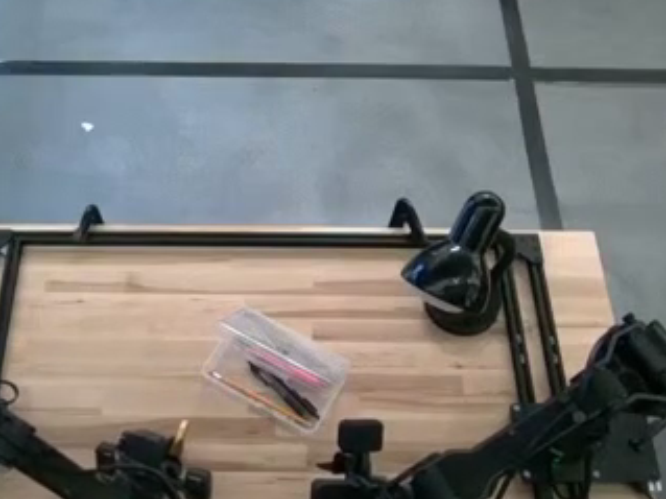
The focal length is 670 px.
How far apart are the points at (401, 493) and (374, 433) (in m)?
0.128
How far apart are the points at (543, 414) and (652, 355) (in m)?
0.126
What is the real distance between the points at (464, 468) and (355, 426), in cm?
16.7
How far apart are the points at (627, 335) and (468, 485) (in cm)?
22.3
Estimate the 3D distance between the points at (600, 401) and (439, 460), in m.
0.164
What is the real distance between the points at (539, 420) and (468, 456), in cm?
7.8
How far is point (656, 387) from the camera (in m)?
0.667
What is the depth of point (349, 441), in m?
0.827
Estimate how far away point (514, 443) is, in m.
0.672
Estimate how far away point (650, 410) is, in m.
0.658
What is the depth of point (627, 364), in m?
0.688
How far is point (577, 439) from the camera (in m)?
0.887
